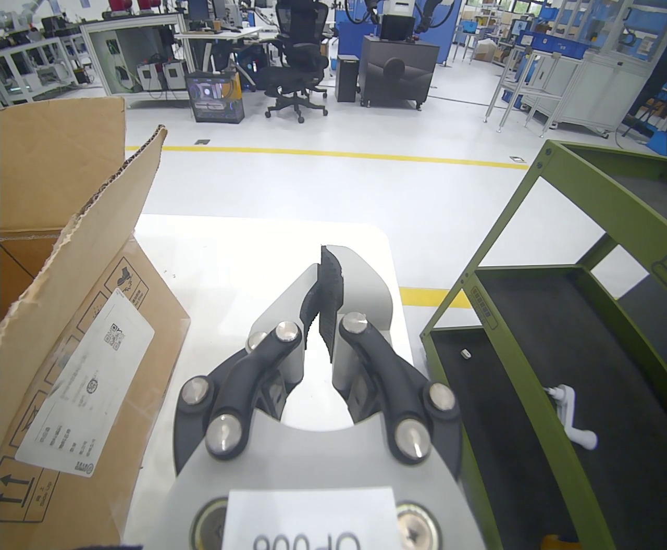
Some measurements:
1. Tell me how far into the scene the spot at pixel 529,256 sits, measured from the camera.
1.35m.
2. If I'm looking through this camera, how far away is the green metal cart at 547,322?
0.56m.
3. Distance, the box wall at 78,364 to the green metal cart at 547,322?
0.83m.
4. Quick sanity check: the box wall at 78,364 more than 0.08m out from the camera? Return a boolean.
True
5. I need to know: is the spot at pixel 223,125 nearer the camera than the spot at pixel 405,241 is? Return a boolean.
False
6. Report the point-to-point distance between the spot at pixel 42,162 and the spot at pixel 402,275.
1.22m.
